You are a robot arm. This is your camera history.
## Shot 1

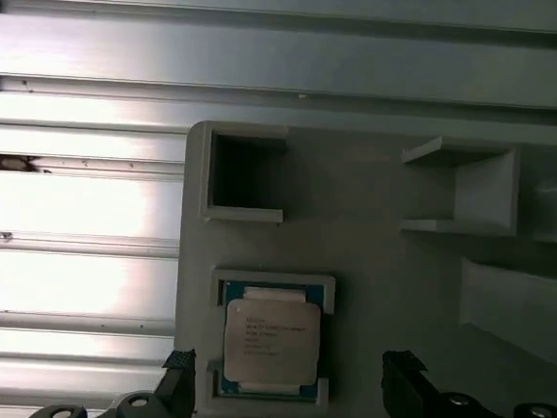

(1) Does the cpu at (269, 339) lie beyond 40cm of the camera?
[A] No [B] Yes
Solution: [A] No
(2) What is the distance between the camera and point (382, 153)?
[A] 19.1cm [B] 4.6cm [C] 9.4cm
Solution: [A] 19.1cm
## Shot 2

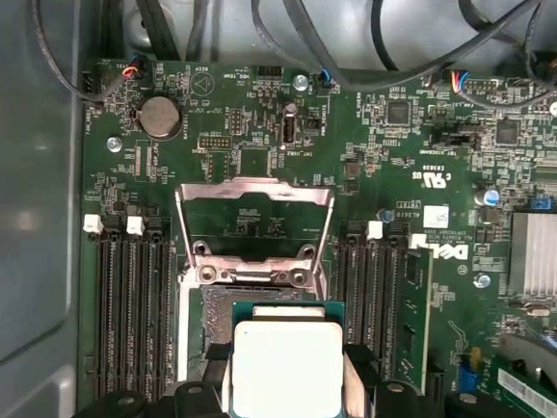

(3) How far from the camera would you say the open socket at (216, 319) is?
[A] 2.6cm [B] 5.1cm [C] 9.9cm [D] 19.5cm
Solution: [D] 19.5cm
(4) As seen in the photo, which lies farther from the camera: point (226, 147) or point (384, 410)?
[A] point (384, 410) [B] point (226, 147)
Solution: [B] point (226, 147)
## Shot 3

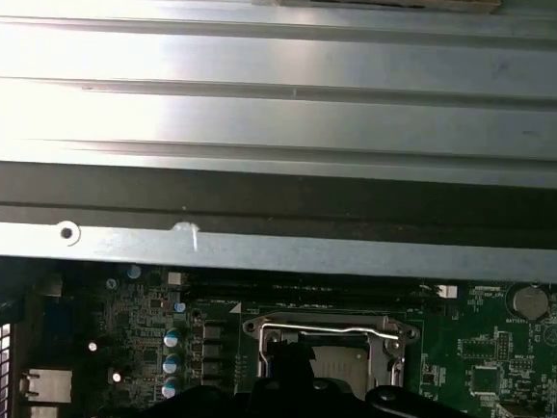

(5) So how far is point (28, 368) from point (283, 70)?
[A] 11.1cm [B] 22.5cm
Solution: [B] 22.5cm
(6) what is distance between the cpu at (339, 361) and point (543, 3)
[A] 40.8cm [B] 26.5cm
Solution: [B] 26.5cm
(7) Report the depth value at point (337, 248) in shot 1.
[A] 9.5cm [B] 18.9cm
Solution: [B] 18.9cm
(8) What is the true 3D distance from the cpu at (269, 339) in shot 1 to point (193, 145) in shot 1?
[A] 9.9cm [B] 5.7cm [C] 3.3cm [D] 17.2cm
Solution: [A] 9.9cm
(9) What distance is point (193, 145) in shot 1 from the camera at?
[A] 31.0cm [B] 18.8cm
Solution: [B] 18.8cm
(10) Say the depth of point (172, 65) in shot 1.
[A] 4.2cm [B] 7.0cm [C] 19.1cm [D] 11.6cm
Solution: [C] 19.1cm
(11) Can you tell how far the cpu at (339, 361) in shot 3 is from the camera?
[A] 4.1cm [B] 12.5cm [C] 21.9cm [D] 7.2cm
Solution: [C] 21.9cm
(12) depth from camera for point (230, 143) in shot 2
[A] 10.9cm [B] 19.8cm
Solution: [B] 19.8cm
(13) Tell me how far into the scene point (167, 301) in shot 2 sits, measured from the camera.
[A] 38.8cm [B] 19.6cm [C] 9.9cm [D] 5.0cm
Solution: [B] 19.6cm
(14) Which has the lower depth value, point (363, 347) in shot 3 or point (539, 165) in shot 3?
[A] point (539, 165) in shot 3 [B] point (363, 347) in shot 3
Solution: [B] point (363, 347) in shot 3
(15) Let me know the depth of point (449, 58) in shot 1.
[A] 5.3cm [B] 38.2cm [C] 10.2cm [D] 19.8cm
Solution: [D] 19.8cm
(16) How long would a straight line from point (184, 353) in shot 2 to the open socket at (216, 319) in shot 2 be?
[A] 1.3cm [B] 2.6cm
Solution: [B] 2.6cm
